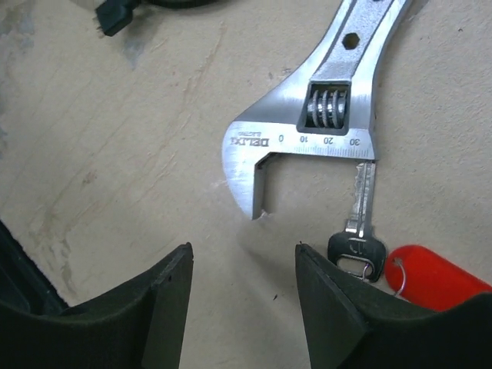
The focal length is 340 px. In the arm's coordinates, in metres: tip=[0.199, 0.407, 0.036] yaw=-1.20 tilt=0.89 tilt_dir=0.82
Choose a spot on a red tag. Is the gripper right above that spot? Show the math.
Red tag: at (435, 278)
Spot straight below the gripper: (263, 240)
Gap right in the image ≈ 0.075 m
Gap up in the image ≈ -0.009 m
Image right, in the arm's axes = (cos(yaw), sin(yaw)) = (cos(-1.20), sin(-1.20)) = (0.362, -0.932)
Image up, in the arm's axes = (-sin(yaw), cos(yaw)) = (0.932, 0.362)
Move = gap right * image right + gap up * image up = 0.075 * (0.362, -0.932) + (-0.009) * (0.932, 0.362) = (0.019, -0.073) m
Goal = tip + move = (0.199, 0.407) + (0.019, -0.073) = (0.218, 0.334) m
Length of the move = sqrt(0.019^2 + (-0.073)^2) = 0.075 m
Lined up (within 0.02 m)? 0.075 >= 0.02, so no
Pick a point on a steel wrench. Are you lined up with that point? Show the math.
Steel wrench: at (304, 130)
Spot straight below the gripper: (263, 240)
Gap right in the image ≈ 0.027 m
Gap up in the image ≈ 0.051 m
Image right, in the arm's axes = (cos(yaw), sin(yaw)) = (cos(-1.20), sin(-1.20)) = (0.362, -0.932)
Image up, in the arm's axes = (-sin(yaw), cos(yaw)) = (0.932, 0.362)
Move = gap right * image right + gap up * image up = 0.027 * (0.362, -0.932) + 0.051 * (0.932, 0.362) = (0.057, -0.007) m
Goal = tip + move = (0.199, 0.407) + (0.057, -0.007) = (0.256, 0.400) m
Length of the move = sqrt(0.057^2 + (-0.007)^2) = 0.057 m
Lined up (within 0.02 m)? 0.057 >= 0.02, so no
